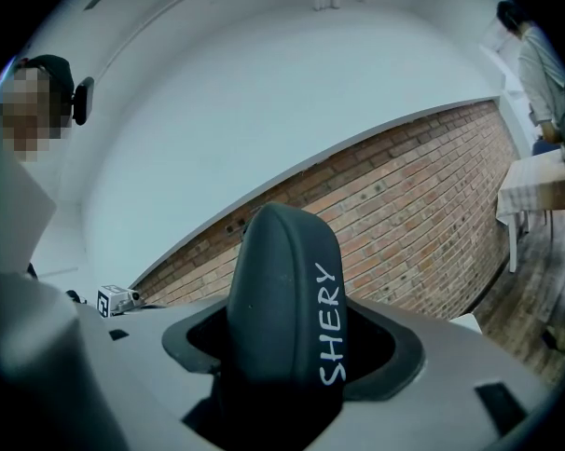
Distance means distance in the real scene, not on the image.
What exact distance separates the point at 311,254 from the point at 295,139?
21.19 inches

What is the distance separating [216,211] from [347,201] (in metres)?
0.569

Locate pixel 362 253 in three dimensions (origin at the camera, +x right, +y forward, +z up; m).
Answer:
(0.369, 0.591, -0.131)

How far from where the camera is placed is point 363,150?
57.5cm

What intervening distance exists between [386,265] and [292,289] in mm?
720

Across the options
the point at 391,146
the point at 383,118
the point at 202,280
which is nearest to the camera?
the point at 383,118

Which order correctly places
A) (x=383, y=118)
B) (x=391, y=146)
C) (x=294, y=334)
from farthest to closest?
1. (x=391, y=146)
2. (x=383, y=118)
3. (x=294, y=334)

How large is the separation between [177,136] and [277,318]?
36.35 inches

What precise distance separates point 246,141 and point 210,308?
60.9cm

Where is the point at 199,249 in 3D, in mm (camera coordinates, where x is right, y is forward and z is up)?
(-481, 741, -134)

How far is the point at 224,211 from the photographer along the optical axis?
58.3cm

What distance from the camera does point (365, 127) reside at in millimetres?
444

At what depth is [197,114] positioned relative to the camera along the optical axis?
562 mm

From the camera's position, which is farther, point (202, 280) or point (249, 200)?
point (202, 280)

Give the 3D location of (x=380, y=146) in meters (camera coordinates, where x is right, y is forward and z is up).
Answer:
(0.479, 0.557, 0.392)

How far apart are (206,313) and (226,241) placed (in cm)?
68.8

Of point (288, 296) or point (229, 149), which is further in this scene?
point (229, 149)

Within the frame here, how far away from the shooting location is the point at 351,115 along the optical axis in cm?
45.1

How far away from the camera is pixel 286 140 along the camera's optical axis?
0.498 meters

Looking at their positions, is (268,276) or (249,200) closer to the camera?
(268,276)

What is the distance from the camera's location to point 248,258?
8.9 centimetres

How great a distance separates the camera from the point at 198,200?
568 mm

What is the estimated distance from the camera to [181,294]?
0.789 metres
